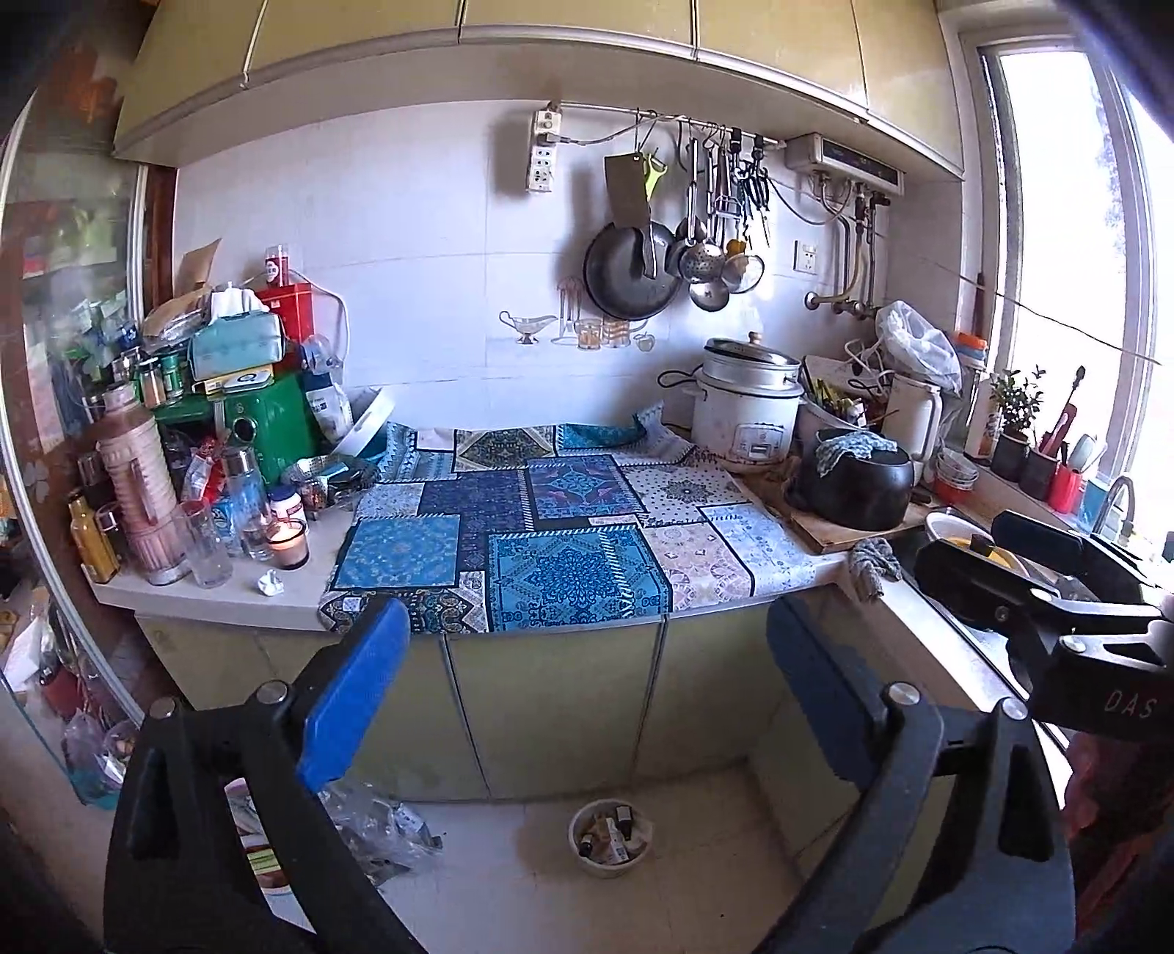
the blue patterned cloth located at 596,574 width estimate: 0.255 m
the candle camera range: 0.588 m
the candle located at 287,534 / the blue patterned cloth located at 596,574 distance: 0.490 m
